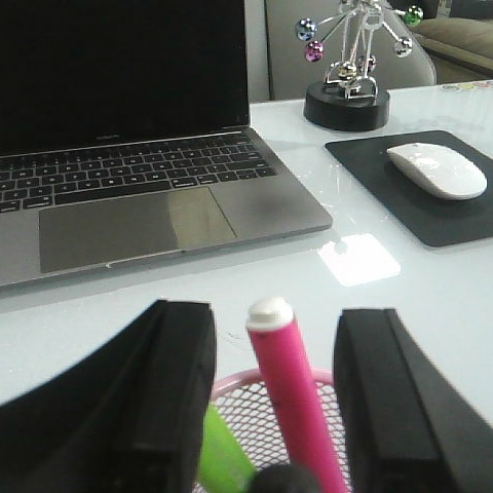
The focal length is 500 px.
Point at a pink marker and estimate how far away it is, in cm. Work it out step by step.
Pixel: (273, 329)
Edge pixels: (274, 405), (317, 392)
Span in the image = √((317 - 274)² + (405 - 392)²) = 45 px
Actual span ≈ 1.5 cm
Distance from the camera = focal length · actual span / span in the image = 500 · 1.5 / 45 = 16.7 cm
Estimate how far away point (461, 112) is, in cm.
68.0
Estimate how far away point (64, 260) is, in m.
0.35
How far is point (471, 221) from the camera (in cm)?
43.8
